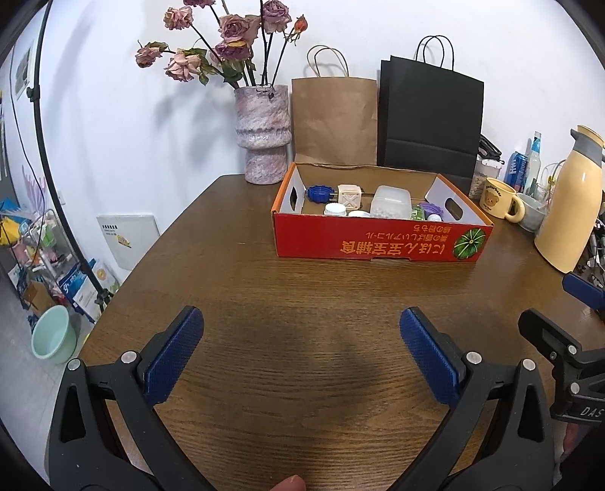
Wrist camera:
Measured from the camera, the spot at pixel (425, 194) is 47 centimeters away.
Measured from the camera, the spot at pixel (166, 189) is 70 centimeters away.
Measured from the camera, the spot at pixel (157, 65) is 45 centimeters away.
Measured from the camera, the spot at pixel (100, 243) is 88 centimeters away.
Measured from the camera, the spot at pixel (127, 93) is 49 centimeters away.
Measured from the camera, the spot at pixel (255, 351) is 20 centimeters away.
